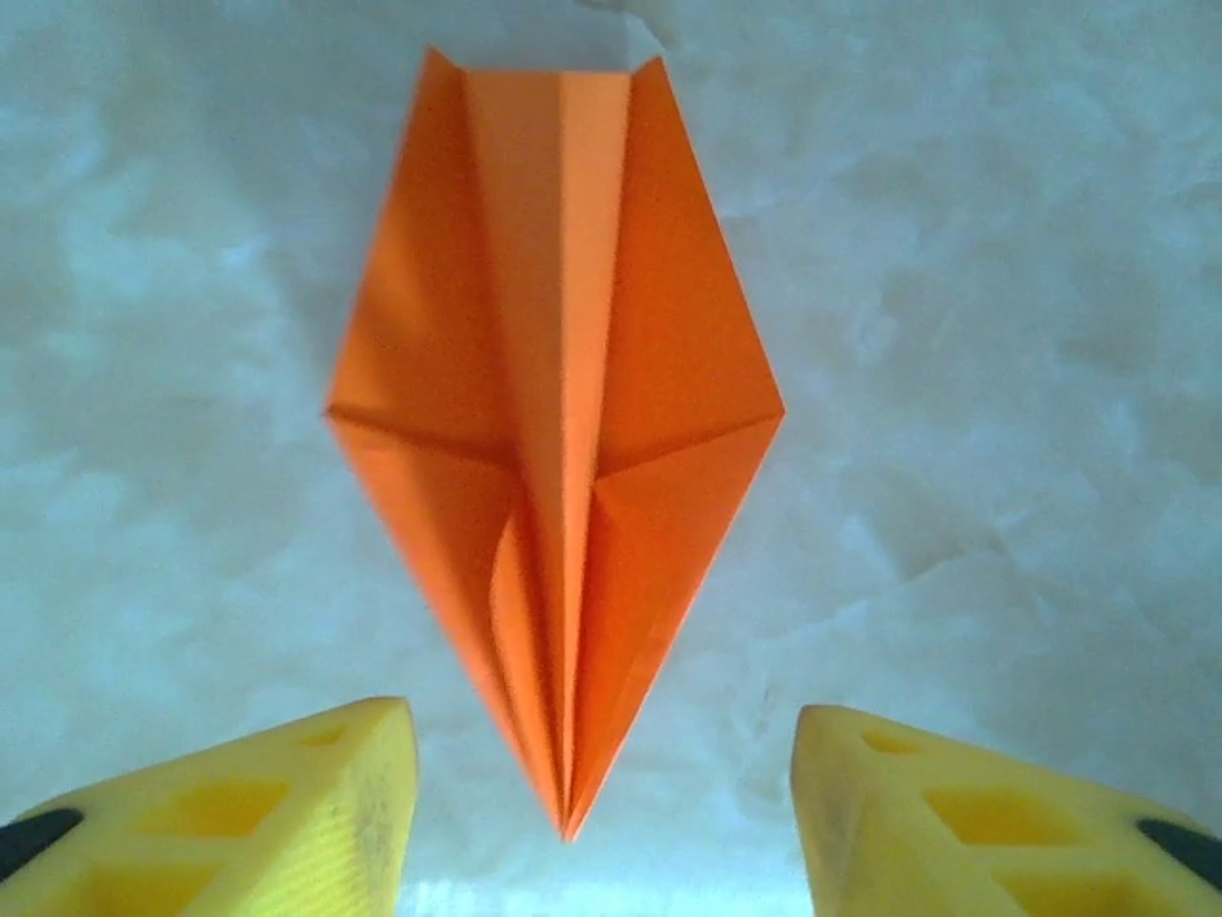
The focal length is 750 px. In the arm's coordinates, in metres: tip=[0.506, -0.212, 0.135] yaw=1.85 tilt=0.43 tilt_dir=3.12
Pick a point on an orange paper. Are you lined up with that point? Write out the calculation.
Orange paper: at (554, 411)
Spot straight below the gripper: (552, 592)
Error right in the picture ≈ -0.001 m
Error up in the picture ≈ 0.043 m
Picture right, in the arm's axes = (cos(yaw), sin(yaw)) = (cos(1.85), sin(1.85)) = (-0.276, 0.961)
Picture up, in the arm's axes = (-sin(yaw), cos(yaw)) = (-0.961, -0.276)
Move = error right · picture right + error up · picture up = -0.001 · (-0.276, 0.961) + 0.043 · (-0.961, -0.276) = (-0.041, -0.013) m
Target = tip + move = (0.506, -0.212) + (-0.041, -0.013) = (0.465, -0.225) m
Length of the move = √((-0.041)² + (-0.013)²) = 0.043 m
Lined up (within 0.02 m)? 0.043 ≥ 0.02, so no
